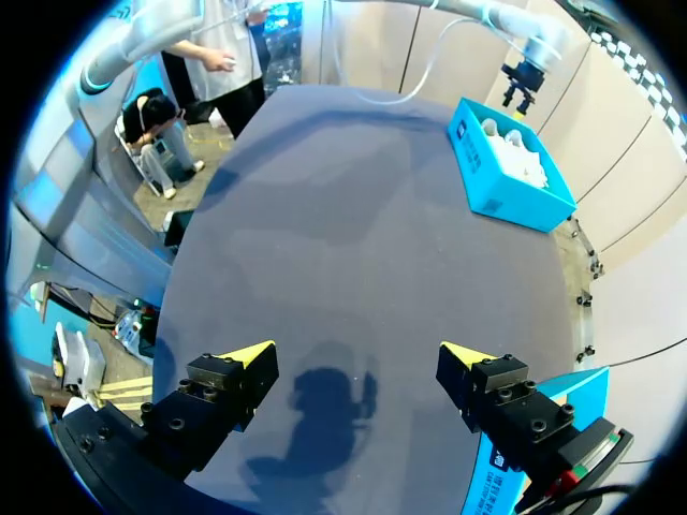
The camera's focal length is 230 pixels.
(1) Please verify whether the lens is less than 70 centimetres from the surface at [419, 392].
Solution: yes
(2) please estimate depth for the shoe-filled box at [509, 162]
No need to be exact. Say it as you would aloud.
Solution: forty-five centimetres
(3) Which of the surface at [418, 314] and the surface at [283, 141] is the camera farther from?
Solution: the surface at [283, 141]
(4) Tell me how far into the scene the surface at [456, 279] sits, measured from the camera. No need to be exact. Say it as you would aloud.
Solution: forty-one centimetres
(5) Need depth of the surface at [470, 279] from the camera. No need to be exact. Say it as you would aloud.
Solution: forty-one centimetres
